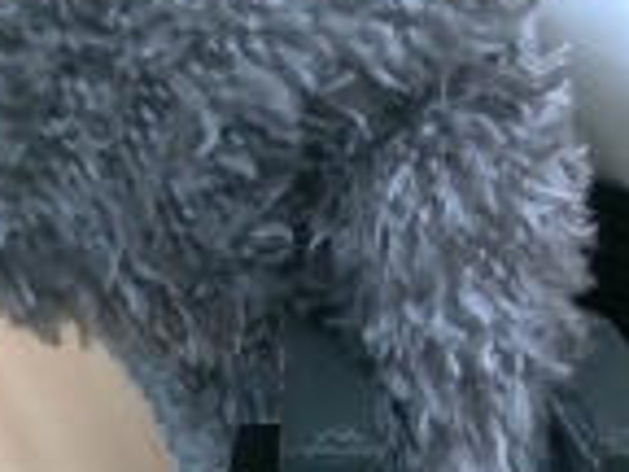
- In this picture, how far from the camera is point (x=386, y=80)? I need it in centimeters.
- That's 8.8 centimeters.
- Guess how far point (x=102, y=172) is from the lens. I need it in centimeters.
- 9.4 centimeters, roughly.
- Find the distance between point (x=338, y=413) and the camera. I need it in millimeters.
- That's 79 millimeters.
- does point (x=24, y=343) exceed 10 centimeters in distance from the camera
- yes
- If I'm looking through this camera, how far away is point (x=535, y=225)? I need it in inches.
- Close to 3.3 inches.
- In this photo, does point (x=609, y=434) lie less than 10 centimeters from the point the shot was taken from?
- yes
